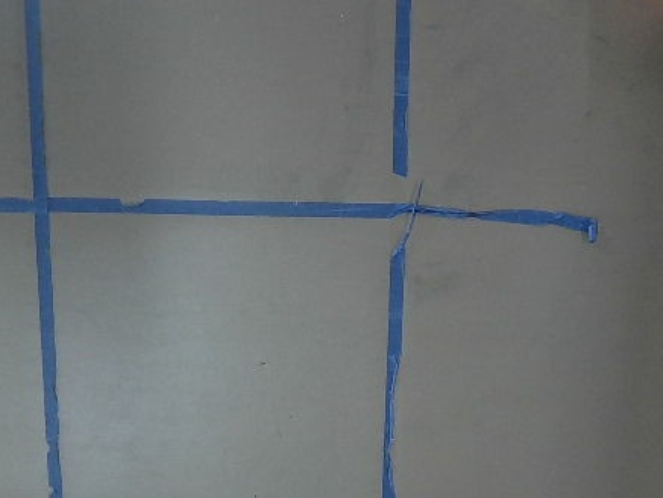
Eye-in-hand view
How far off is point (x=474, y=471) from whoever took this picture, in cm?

Point (x=474, y=471) sits about 50.2 centimetres away.

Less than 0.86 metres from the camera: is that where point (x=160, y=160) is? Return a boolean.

True

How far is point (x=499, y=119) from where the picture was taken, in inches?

The depth is 18.5 inches.

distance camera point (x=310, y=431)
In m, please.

It's about 0.507 metres away.

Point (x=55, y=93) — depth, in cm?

48.5 centimetres.

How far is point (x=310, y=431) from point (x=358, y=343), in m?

Approximately 0.075 metres.

